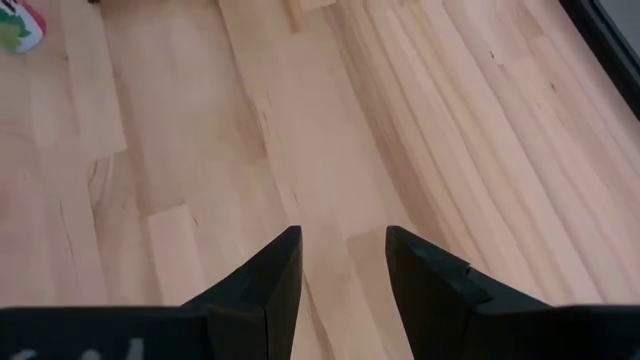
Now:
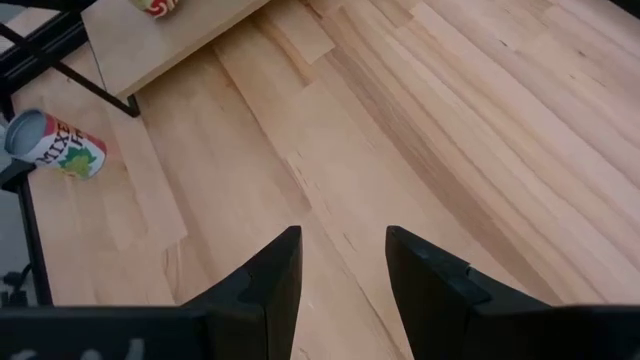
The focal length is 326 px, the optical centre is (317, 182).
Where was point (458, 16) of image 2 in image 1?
[460, 13]
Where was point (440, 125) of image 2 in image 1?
[413, 112]
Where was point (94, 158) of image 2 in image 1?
[27, 33]
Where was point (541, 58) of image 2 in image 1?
[519, 79]
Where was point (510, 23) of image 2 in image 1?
[503, 37]
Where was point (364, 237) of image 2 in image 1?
[312, 199]
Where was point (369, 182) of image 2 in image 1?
[331, 147]
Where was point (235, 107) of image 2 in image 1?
[212, 30]
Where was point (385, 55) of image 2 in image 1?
[381, 27]
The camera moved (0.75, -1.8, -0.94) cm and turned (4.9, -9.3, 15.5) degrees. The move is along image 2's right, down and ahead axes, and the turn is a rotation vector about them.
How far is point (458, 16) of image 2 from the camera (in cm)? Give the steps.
Match in image 1: (460, 13)
Lens distortion: small
Corrected for the turn = (460, 13) rotated by (-4.9, 9.3, -15.5) degrees = (469, -4)
Disparity in y = -4 − 16 = -20 px
Pixels from centre = -4 − 182 = -186 px
Depth = (focal length × move down − pixels from centre × move ahead) ÷ disparity = (326 × (-1.8) − (-186) × (-0.94)) ÷ (-20) = (-586.8 − 174.84) ÷ (-20) = -761.64 ÷ (-20) = 38.1 cm
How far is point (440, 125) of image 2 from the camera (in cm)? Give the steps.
Match in image 1: (413, 112)
Lens distortion: small
Corrected for the turn = (413, 112) rotated by (-4.9, 9.3, -15.5) degrees = (451, 106)
Disparity in y = 106 − 125 = -19 px
Pixels from centre = 106 − 182 = -76 px
Depth = (focal length × move down − pixels from centre × move ahead) ÷ disparity = (326 × (-1.8) − (-76) × (-0.94)) ÷ (-19) = (-586.8 − 71.44) ÷ (-19) = -658.24 ÷ (-19) = 34.6 cm
